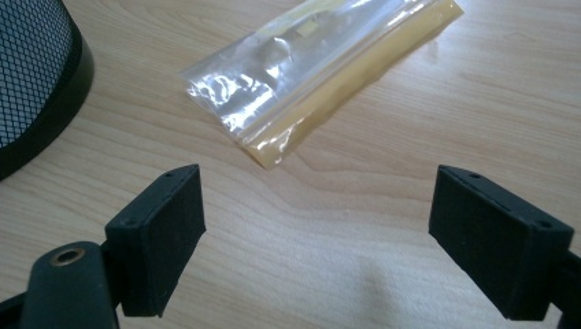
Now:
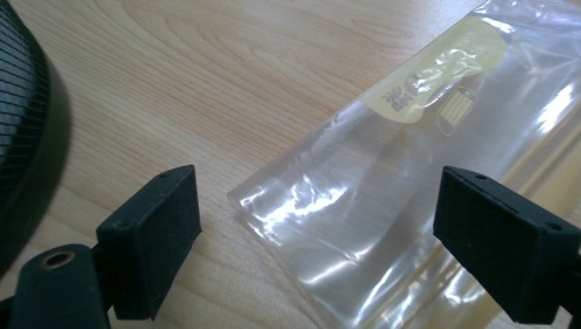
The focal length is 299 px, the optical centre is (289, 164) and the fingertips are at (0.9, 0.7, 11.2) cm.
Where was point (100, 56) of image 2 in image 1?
[108, 31]
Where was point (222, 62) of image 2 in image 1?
[181, 27]
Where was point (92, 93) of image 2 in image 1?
[104, 49]
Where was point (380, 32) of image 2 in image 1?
out of view
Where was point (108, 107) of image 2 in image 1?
[115, 55]
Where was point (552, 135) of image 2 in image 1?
[368, 36]
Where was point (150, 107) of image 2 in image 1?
[138, 53]
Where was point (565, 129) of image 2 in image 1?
[376, 33]
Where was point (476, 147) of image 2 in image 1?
[318, 45]
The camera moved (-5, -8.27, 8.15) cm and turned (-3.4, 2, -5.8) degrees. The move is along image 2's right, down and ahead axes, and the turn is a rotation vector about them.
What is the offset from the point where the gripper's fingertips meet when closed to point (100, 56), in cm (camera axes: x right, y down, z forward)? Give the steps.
In image 1: (108, 31)
Lens distortion: small
With the camera's turn undone = (108, 31) rotated by (3.4, -2, 5.8) degrees = (104, -13)
Disparity in y = -13 - 56 = -69 px
Pixels from centre = -13 - 164 = -177 px
Depth = (focal length * move down - pixels from centre * move ahead) / disparity = (299 * (-8.27) - (-177) * 8.15) / (-69) = (-2472.73 - (-1442.55)) / (-69) = -1030.18 / (-69) = 14.9 cm
Right of the camera = (x - centre x) * depth / focal length = (100 - 289) * 14.9 / 299 = -9.4 cm
Down from the camera = (y - centre y) * depth / focal length = (56 - 164) * 14.9 / 299 = -5.4 cm
From the fingertips = (right, down, depth) - fingertips = (-9.4, -5.4, 14.9) - (0.9, 0.7, 11.2) = (-10.3, -6.1, 3.7) cm
If I closed now, would that point be between the fingertips? no
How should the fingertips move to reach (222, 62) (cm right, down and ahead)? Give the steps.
In image 1: (181, 27)
Lens distortion: small
With the camera's turn undone = (181, 27) rotated by (3.4, -2, 5.8) degrees = (182, -8)
Disparity in y = -8 - 62 = -70 px
Pixels from centre = -8 - 164 = -172 px
Depth = (focal length * move down - pixels from centre * move ahead) / disparity = (299 * (-8.27) - (-172) * 8.15) / (-70) = (-2472.73 - (-1401.8)) / (-70) = -1070.93 / (-70) = 15.3 cm
Right of the camera = (x - centre x) * depth / focal length = (222 - 289) * 15.3 / 299 = -3.4 cm
Down from the camera = (y - centre y) * depth / focal length = (62 - 164) * 15.3 / 299 = -5.2 cm
From the fingertips = (right, down, depth) - fingertips = (-3.4, -5.2, 15.3) - (0.9, 0.7, 11.2) = (-4.3, -5.9, 4.1) cm
If I closed now, would that point be between the fingertips? no
